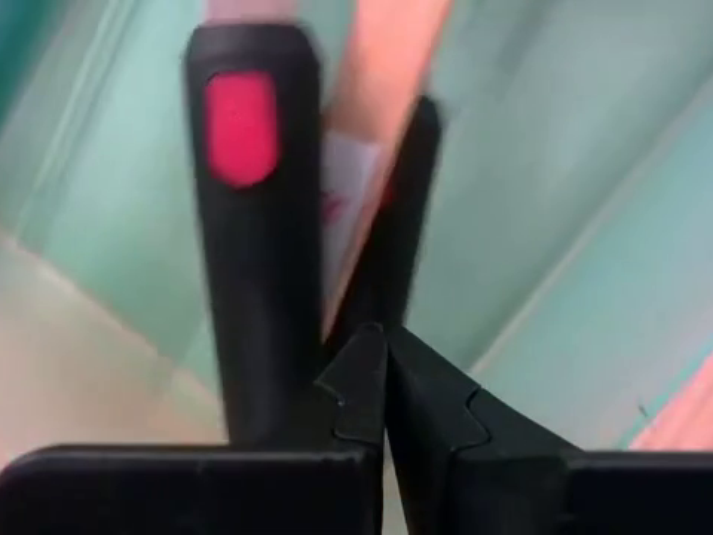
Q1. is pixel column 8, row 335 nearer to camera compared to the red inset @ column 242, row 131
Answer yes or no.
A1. no

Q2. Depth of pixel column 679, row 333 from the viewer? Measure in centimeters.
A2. 13.9 centimeters

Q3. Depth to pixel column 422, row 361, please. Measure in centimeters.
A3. 8.5 centimeters

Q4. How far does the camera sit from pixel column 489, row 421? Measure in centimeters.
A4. 6.5 centimeters

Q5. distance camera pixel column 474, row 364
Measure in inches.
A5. 5.7 inches

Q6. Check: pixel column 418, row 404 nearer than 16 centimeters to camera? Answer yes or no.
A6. yes

